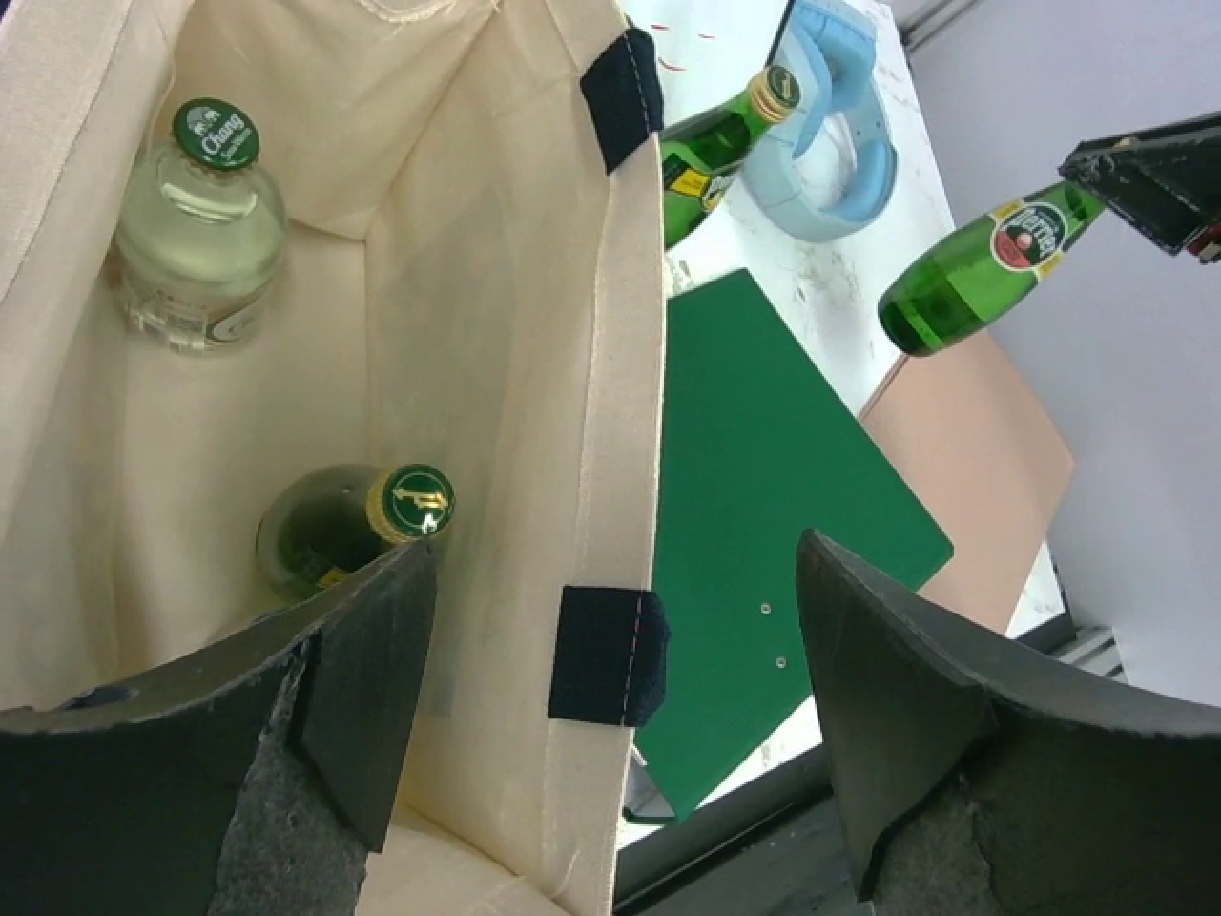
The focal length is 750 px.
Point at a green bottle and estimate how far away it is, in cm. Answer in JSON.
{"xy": [989, 262], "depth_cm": 48.3}
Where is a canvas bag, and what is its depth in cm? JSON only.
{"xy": [464, 323], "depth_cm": 35.9}
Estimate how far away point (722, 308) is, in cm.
59.3
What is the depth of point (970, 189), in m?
0.878
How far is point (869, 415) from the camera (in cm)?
66.9
